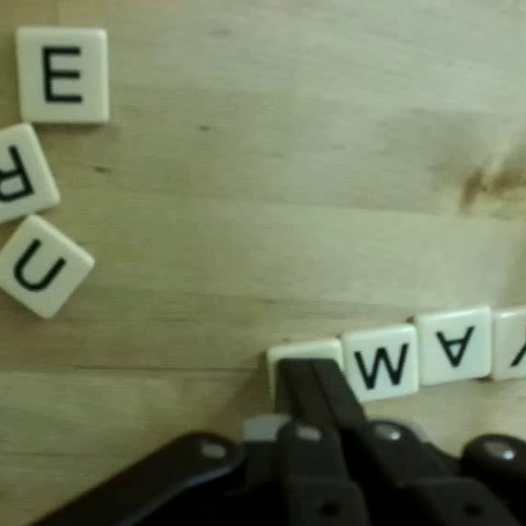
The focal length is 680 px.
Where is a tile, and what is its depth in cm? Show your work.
Location: (42, 265)
Opposite edges: (7, 242), (73, 291)
Size in pixels = sqrt((73 - 7)**2 + (291 - 242)**2) = 82 px
Actual size ~ 1.8 cm
Depth = focal length * actual size / size in pixels = 680 * 1.8 / 82 = 14.9 cm
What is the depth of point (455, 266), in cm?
16.7
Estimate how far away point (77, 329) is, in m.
0.166
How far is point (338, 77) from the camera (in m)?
0.150
